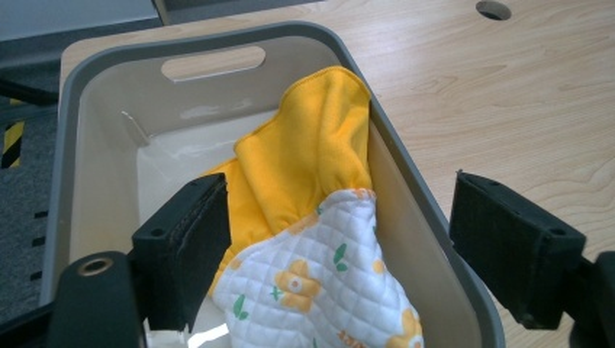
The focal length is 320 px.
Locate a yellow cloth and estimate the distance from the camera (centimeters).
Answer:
(312,152), 18.5 centimeters

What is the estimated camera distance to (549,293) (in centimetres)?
6.8

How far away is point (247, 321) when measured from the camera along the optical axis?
19.0 centimetres

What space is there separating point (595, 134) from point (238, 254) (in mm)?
374

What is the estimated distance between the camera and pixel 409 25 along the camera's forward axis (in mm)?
406

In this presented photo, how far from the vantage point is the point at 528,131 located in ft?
1.051

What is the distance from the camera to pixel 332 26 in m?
0.399

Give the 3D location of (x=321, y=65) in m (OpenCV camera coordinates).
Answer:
(0.011, -0.092, 0.267)

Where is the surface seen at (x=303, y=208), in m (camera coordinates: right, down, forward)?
(-0.002, 0.021, 0.200)

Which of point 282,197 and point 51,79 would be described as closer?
point 282,197

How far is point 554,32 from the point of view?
41.3 centimetres

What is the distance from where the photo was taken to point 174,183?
0.268 meters

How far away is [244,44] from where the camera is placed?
0.249m

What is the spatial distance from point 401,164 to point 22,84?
1.311 meters

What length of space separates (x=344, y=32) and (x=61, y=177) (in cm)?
33.8

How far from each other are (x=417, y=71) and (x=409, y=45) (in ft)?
0.155

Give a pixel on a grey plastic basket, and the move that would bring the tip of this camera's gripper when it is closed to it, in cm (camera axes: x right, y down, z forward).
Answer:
[95,115], offset (-16.1, -5.0, 10.9)

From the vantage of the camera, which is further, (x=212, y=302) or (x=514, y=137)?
(x=514, y=137)

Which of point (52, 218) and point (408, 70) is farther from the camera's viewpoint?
point (408, 70)
